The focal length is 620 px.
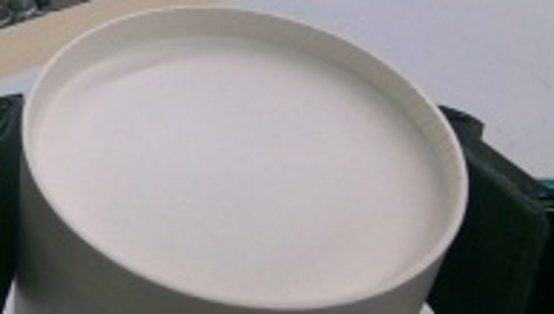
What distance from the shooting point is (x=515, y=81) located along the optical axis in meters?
0.440

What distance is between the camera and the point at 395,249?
0.218ft

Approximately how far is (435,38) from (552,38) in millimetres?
94

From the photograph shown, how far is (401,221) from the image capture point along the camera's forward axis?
6.9 centimetres

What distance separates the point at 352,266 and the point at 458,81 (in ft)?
1.260

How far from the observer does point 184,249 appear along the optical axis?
0.060 metres

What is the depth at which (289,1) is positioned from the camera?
45.8 centimetres

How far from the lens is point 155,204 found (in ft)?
0.205

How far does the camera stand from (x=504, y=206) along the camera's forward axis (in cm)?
8.1

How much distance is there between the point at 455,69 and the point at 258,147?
387 millimetres

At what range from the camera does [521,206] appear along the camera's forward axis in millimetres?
78

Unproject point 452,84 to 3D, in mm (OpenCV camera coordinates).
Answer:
(108, -47, 422)

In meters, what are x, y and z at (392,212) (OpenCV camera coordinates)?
(0.012, 0.006, 0.070)

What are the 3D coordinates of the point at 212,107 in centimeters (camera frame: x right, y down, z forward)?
(-0.8, -0.6, 7.4)

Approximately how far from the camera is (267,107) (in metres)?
0.076
